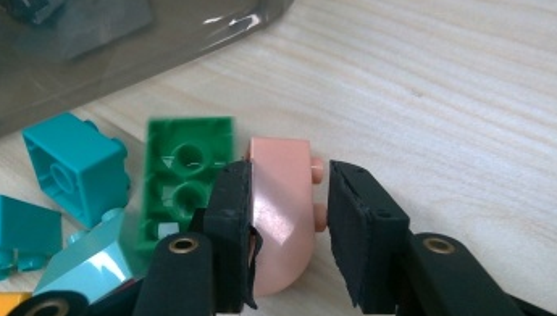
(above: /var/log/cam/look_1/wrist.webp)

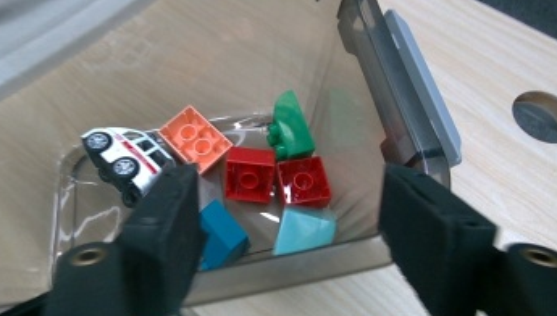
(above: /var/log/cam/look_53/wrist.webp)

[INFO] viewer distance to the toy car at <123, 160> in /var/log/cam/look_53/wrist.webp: 8.6 in
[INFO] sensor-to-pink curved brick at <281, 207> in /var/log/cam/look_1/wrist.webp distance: 3.8 in
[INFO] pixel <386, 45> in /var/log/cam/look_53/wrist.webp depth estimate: 6.2 in
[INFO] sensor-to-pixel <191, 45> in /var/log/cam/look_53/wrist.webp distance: 12.3 in
